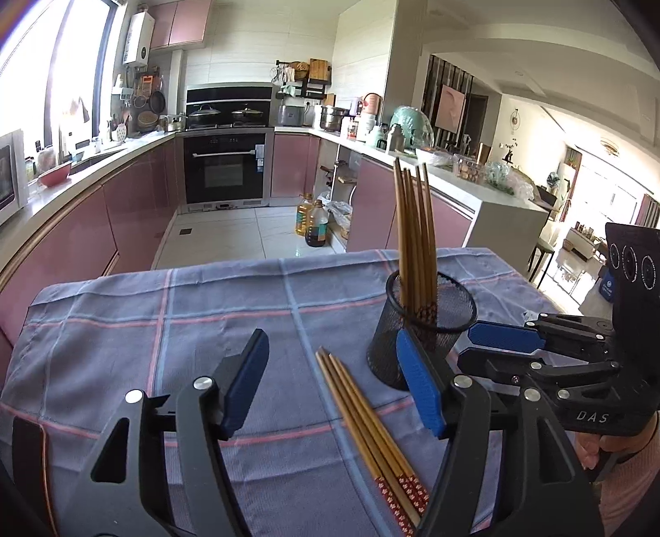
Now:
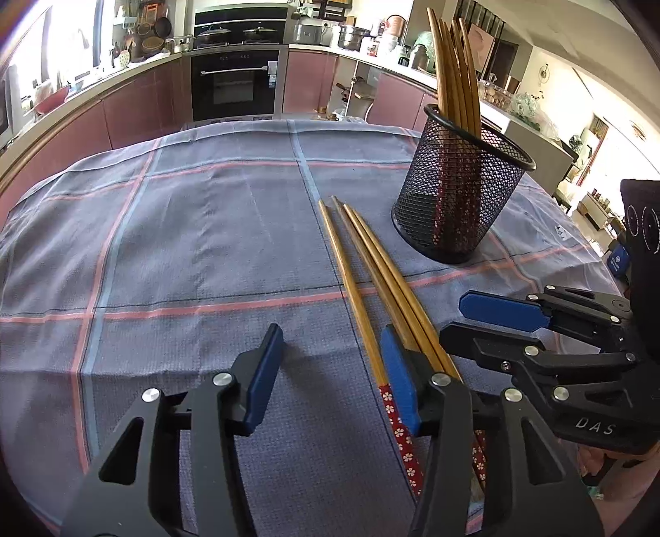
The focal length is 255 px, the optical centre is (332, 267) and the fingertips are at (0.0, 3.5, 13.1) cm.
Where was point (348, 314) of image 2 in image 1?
[336, 440]
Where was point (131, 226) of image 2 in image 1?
[167, 375]
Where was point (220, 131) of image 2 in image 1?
[223, 275]
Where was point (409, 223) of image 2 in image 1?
[378, 367]
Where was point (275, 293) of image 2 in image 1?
[286, 429]
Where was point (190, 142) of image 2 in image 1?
[198, 284]
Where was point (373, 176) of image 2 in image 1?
[353, 317]
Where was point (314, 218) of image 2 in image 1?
[308, 368]
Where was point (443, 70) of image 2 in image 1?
[404, 234]
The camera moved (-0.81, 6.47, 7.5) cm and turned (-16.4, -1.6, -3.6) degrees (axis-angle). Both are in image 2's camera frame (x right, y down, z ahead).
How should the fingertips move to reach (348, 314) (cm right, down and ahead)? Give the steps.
Same point in image 1: (336, 440)
Lens distortion: too large to triangulate
Depth: about 14.2 cm
Right of the camera = (x - centre x) * depth / focal length = (348 - 332) * 14.2 / 255 = 0.9 cm
Down from the camera = (y - centre y) * depth / focal length = (314 - 267) * 14.2 / 255 = 2.6 cm
From the fingertips = (right, down, depth) - fingertips = (0.9, 2.6, 14.2) - (0.0, 3.5, 13.1) = (0.9, -0.9, 1.1) cm
If I closed now, would that point be between the fingertips? maybe
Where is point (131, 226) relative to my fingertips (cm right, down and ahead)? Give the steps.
Same point in image 1: (167, 375)
Lens distortion: too large to triangulate
Depth: about 15.1 cm
Right of the camera: about -15.7 cm
Down from the camera: about -3.2 cm
From the fingertips = (right, down, depth) - fingertips = (-15.7, -3.2, 15.1) - (0.0, 3.5, 13.1) = (-15.7, -6.7, 2.0) cm
If I closed now, would that point be between the fingertips? no
